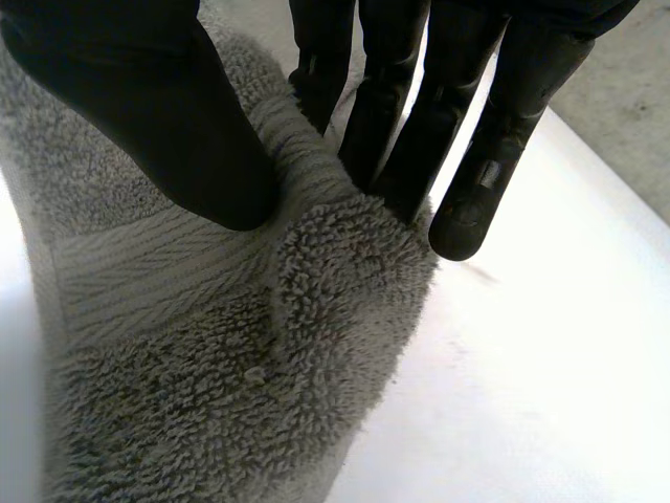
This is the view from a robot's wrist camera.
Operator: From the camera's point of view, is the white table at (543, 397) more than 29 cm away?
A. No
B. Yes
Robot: A
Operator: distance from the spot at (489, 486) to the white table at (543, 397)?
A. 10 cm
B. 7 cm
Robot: B
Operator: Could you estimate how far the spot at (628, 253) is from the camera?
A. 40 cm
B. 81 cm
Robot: A
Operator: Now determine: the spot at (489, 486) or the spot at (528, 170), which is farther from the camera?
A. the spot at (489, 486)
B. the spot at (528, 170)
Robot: B
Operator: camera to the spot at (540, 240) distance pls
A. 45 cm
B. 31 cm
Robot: B
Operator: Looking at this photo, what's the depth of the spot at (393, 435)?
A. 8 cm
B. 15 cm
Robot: B
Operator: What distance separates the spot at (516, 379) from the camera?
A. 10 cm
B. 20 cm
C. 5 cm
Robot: B
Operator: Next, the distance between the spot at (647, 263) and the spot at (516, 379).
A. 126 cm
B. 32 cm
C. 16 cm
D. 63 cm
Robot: B
